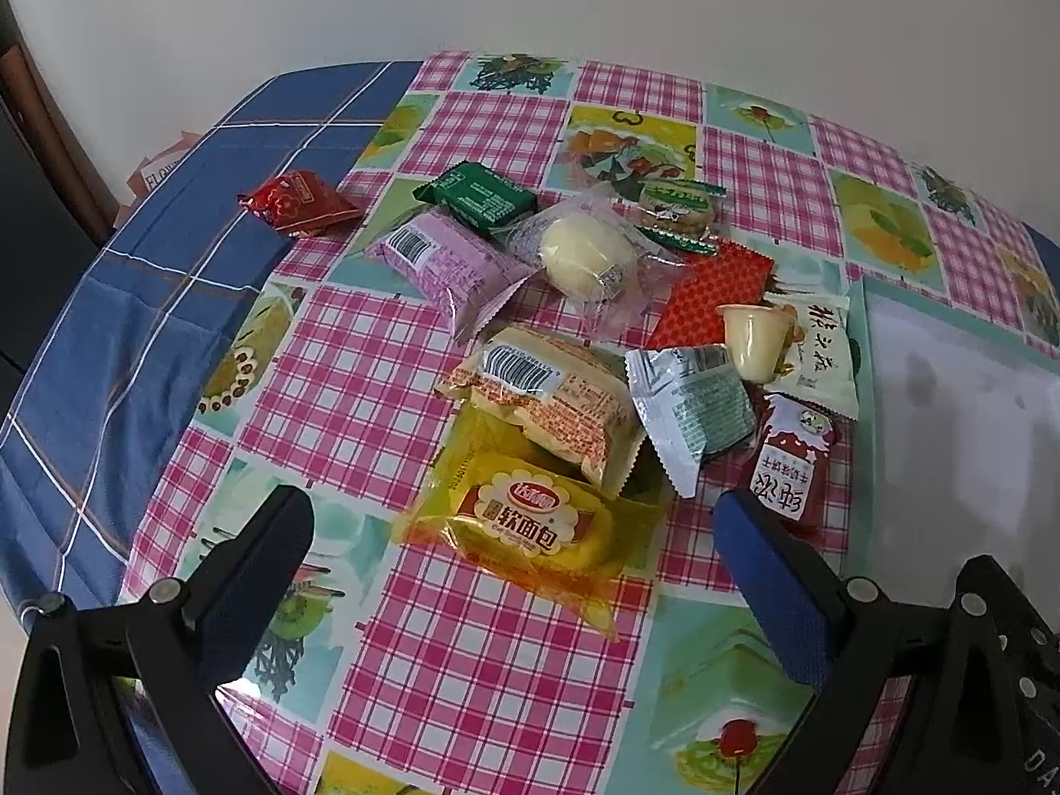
Judging by eye, the small red packet at x=298, y=203 is 309 mm from the camera.
Measured along its longest side, the yellow bread packet at x=541, y=383 is about 91 mm.
Measured in 3D, the distance from the small red packet at x=298, y=203 to the purple packet at x=460, y=273 is 151 mm.
